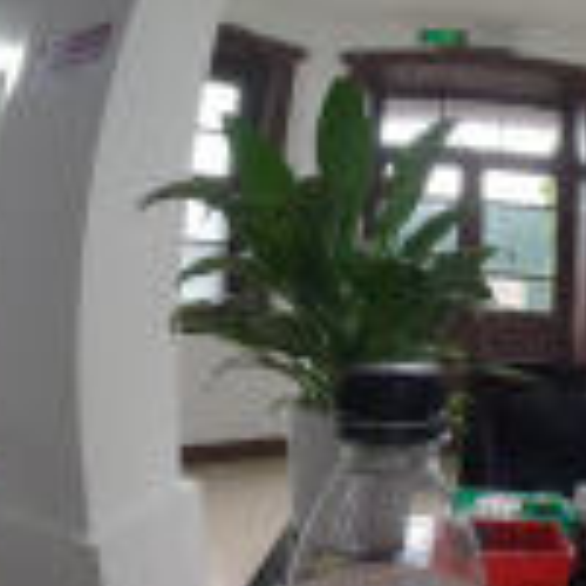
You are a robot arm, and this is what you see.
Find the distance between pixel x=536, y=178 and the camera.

3.61 metres

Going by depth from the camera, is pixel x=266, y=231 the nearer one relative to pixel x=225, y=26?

yep

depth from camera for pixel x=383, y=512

0.10 metres

